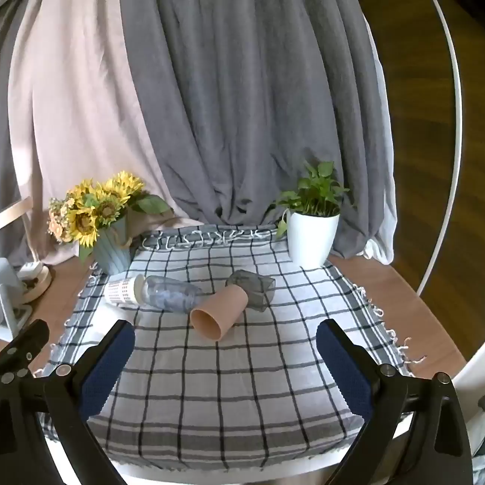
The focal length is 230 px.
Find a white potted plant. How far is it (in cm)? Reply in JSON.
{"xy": [311, 207], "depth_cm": 54.2}
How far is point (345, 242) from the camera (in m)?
0.602
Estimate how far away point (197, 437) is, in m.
0.251
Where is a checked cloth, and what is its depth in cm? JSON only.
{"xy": [255, 398], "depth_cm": 30.4}
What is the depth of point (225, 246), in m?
0.696
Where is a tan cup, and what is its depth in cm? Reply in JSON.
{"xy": [216, 317], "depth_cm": 37.9}
